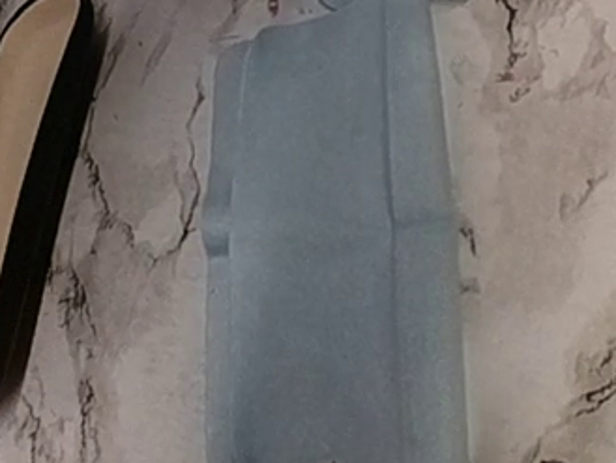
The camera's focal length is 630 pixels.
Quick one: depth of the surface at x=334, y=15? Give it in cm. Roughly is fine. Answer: 18 centimeters
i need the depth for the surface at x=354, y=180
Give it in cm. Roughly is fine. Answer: 16 centimeters
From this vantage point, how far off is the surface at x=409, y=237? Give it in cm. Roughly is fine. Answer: 15 centimeters
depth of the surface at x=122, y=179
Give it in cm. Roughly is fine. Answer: 20 centimeters
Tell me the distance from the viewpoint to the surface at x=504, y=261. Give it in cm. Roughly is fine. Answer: 15 centimeters
